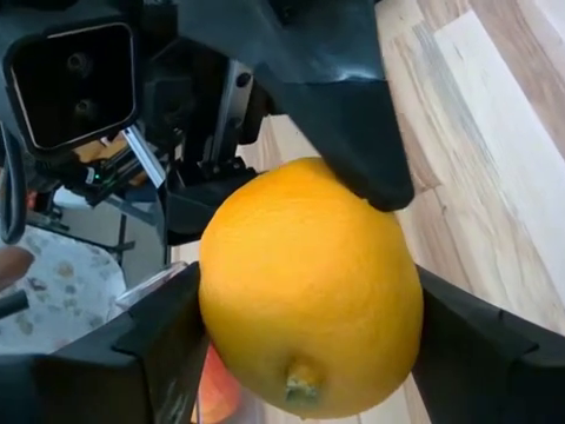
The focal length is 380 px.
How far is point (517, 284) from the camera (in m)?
0.29
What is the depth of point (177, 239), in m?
0.19
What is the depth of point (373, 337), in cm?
6.9
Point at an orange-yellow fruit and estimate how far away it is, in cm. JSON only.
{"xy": [311, 292], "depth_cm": 6.7}
